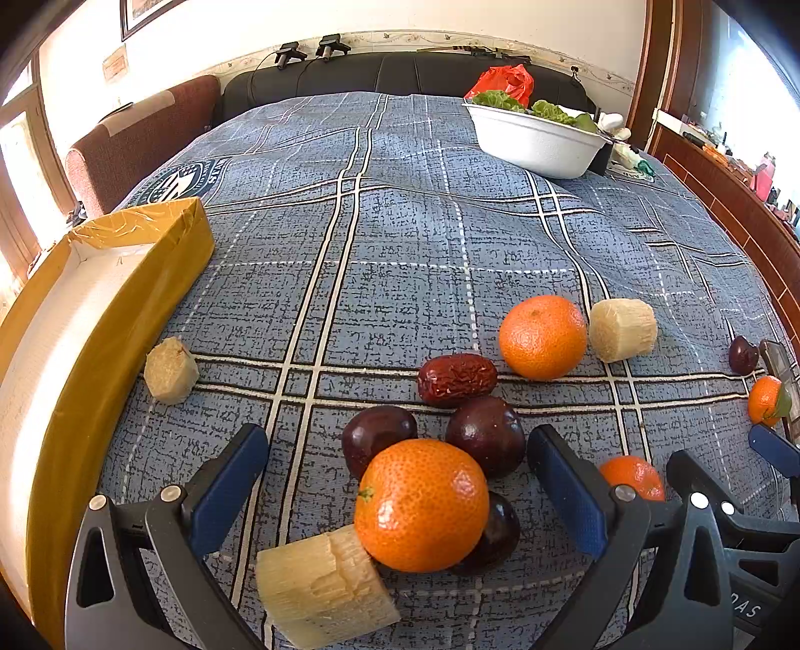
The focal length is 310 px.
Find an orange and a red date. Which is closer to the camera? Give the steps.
Orange: at (423, 493), depth ≈ 6.0 cm
Red date: at (448, 380), depth ≈ 11.0 cm
Comparison: 6.0 < 11.0
Answer: orange
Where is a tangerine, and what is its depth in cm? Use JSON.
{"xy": [623, 470], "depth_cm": 8.1}
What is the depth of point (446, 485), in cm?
6.1
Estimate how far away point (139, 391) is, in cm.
11.9
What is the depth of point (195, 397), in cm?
12.1
